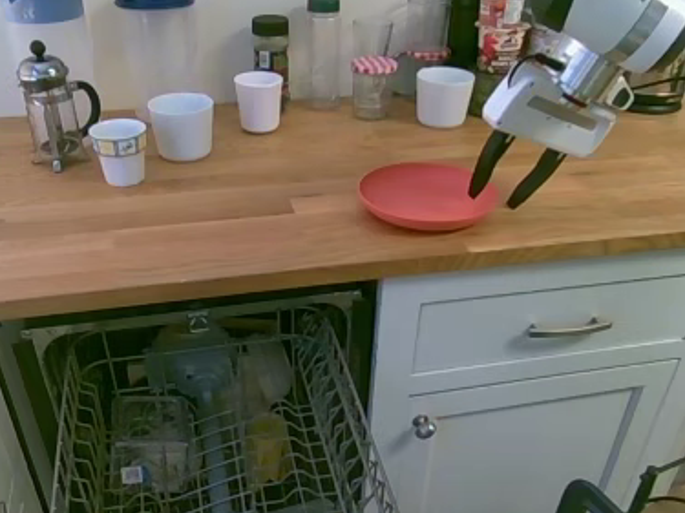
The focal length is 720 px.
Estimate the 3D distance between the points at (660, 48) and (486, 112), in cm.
19.9
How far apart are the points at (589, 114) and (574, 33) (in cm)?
17.7
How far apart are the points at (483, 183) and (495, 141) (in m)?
0.056
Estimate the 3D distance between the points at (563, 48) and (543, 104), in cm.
6.6
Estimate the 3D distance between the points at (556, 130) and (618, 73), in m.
0.094
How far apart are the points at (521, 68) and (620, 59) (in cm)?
11.2
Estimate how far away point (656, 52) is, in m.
0.748
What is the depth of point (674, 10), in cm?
72.6
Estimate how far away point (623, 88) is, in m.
0.889
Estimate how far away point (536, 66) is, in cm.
85.2
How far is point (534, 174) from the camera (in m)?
0.989
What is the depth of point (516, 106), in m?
0.865
